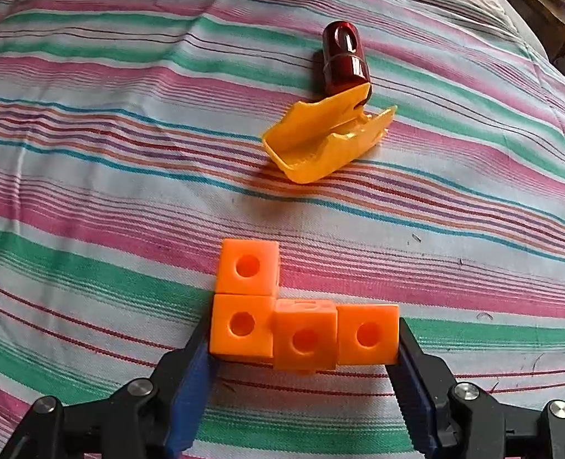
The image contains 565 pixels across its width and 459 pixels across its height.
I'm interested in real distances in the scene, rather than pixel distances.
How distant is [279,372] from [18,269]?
0.116m

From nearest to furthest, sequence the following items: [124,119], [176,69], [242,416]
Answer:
[242,416]
[124,119]
[176,69]

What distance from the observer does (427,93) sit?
0.204 meters

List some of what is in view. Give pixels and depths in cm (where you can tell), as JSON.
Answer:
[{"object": "dark red capsule", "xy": [342, 63], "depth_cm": 17.2}, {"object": "yellow plastic scoop", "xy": [326, 139]}]

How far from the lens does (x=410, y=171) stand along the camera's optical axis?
0.167m

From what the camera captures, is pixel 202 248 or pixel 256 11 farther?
pixel 256 11

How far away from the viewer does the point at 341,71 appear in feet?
0.558

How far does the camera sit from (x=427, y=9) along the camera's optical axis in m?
0.291

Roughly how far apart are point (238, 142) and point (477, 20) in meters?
0.352

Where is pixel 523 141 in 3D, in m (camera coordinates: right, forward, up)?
(0.181, 0.204, 0.068)

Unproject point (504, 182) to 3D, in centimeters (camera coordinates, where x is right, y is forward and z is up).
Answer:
(13.8, 17.9, 3.0)

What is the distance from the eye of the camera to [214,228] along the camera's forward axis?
137 millimetres

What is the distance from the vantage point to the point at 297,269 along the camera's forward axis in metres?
0.135

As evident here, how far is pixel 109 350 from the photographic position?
0.107m

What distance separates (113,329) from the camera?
11.0cm

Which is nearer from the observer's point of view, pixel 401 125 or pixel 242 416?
pixel 242 416

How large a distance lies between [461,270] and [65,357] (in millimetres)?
174

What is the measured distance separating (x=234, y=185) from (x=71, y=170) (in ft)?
0.262
